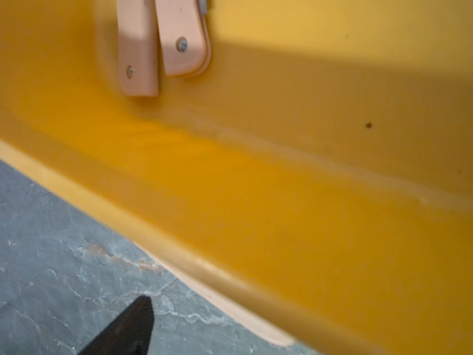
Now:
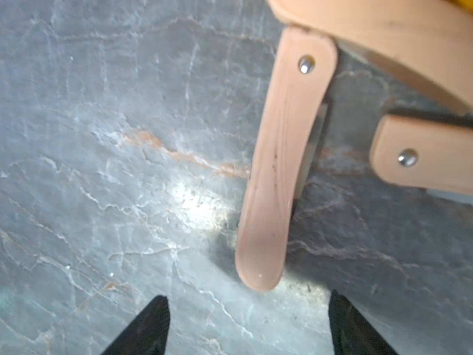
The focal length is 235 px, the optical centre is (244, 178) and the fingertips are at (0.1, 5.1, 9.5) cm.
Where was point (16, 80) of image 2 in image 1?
[29, 220]
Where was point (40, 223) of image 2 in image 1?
[54, 316]
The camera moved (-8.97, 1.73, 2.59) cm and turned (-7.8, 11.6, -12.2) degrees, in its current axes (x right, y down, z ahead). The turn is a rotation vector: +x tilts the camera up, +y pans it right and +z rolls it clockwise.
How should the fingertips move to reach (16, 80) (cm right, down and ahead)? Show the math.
Match in image 1: (29, 220)
Lens distortion: small
Without the rotation = (29, 220) rotated by (7.8, -11.6, 12.2) degrees = (-81, 130)
Disparity in x = -81 - 16 = -97 px
Pixels from centre = -81 - 244 = -325 px
Depth = (focal length · move right - pixels from centre · move ahead) / disparity = (235 · (-8.97) - (-325) · 2.59) / (-97) = (-2107.95 - (-841.75)) / (-97) = -1266.2 / (-97) = 13.1 cm
Right of the camera ≈ -12.8 cm
Down from the camera ≈ -5.1 cm
Offset = (right, down, depth) - fingertips = (-12.8, -5.1, 13.1) - (0.1, 5.1, 9.5) = (-12.9, -10.2, 3.6) cm
Would the fingertips close on that exact spot? no
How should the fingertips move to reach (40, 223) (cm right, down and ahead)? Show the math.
Match in image 1: (54, 316)
Lens distortion: small
Without the rotation = (54, 316) rotated by (7.8, -11.6, 12.2) degrees = (-52, 247)
Disparity in x = -52 - 40 = -92 px
Pixels from centre = -52 - 244 = -296 px
Depth = (focal length · move right - pixels from centre · move ahead) / disparity = (235 · (-8.97) - (-296) · 2.59) / (-92) = (-2107.95 - (-766.64)) / (-92) = -1341.31 / (-92) = 14.6 cm
Right of the camera ≈ -12.8 cm
Down from the camera ≈ 2.6 cm
Offset = (right, down, depth) - fingertips = (-12.8, 2.6, 14.6) - (0.1, 5.1, 9.5) = (-12.9, -2.5, 5.1) cm
Would the fingertips close on that exact spot? no
